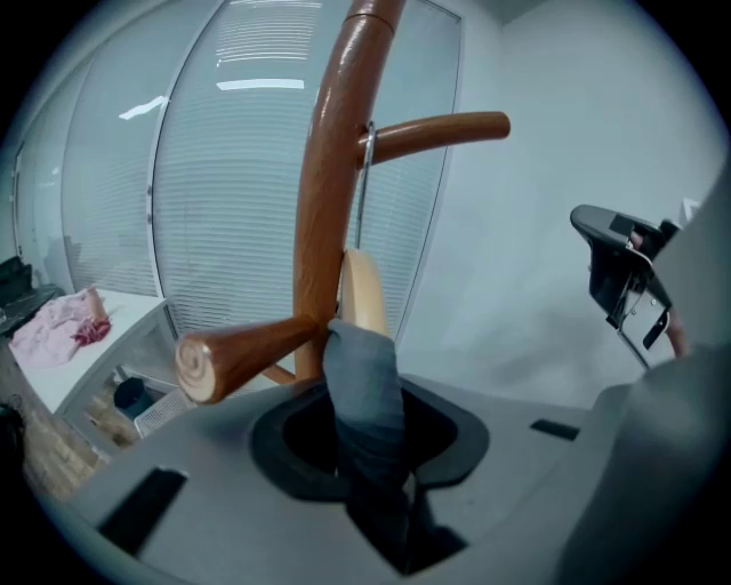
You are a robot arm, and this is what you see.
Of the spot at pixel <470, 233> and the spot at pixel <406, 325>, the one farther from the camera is the spot at pixel <406, 325>.
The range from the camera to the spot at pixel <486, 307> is 59.7cm.
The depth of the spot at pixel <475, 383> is 60.9cm.
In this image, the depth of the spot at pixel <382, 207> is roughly 54.4cm.
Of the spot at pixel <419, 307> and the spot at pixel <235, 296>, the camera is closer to the spot at pixel <235, 296>.
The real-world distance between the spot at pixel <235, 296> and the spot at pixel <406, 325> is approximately 73.3cm.
